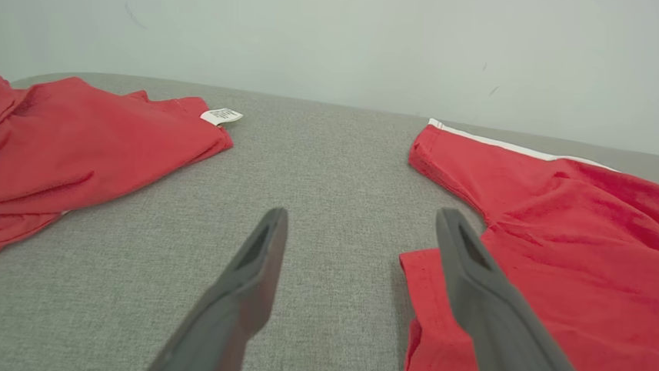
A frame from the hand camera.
The scene depth at the shorts near (x=596, y=277) is 266 mm.
Looking through the camera, the spot at pixel (x=605, y=233) is about 302 mm away.
Looking at the spot at pixel (x=122, y=311) and the spot at pixel (x=395, y=68), the one further back is the spot at pixel (x=395, y=68).
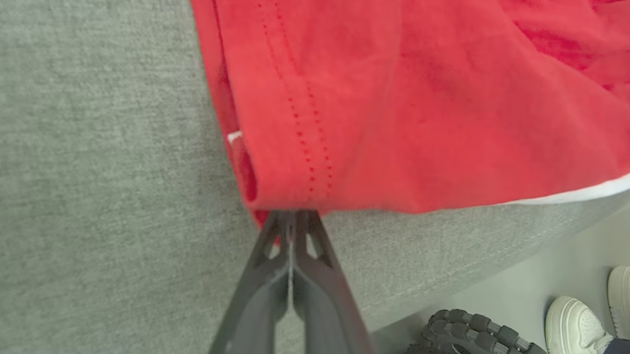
The scene depth at the garment near (x=444, y=50) is 124 mm.
Looking through the camera, the spot at pixel (x=45, y=163) is about 80 mm away.
Looking at the spot at pixel (x=27, y=203) and the spot at pixel (x=537, y=288), the one further back is the spot at pixel (x=537, y=288).
